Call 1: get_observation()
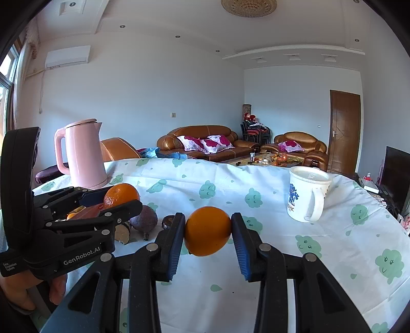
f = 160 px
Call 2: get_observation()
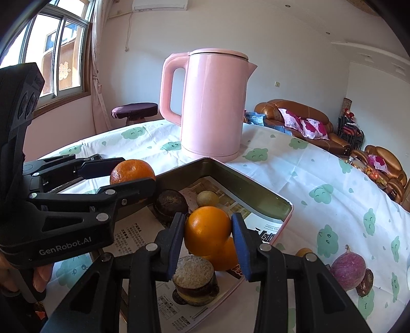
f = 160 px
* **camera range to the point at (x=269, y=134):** 0.37 meters
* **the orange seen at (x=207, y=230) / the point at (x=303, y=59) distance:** 3.57 meters
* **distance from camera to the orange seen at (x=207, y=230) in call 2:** 0.10 meters
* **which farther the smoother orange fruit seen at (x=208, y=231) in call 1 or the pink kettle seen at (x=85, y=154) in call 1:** The pink kettle
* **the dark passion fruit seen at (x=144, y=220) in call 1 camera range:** 0.24 meters
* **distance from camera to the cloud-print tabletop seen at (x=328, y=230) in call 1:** 0.23 meters
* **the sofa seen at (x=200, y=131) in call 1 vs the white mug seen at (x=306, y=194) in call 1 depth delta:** 2.88 meters
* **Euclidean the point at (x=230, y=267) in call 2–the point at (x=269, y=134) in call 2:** 0.34 meters
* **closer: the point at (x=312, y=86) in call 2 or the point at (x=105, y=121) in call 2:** The point at (x=105, y=121) in call 2
